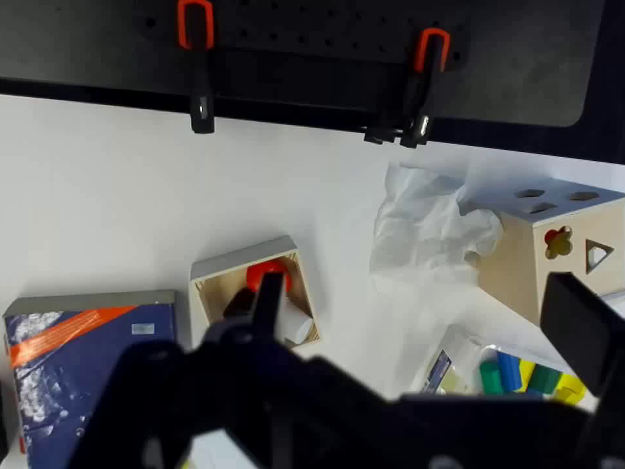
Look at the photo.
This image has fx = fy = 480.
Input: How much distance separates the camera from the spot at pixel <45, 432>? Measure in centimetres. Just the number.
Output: 58.8
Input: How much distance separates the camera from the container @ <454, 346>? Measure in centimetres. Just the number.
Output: 71.9
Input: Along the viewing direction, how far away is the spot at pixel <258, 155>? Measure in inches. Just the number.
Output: 23.8
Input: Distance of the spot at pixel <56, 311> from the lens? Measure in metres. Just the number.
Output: 0.560
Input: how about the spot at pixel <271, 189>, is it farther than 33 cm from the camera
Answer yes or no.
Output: yes
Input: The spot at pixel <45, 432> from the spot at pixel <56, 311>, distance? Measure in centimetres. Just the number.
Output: 15.7
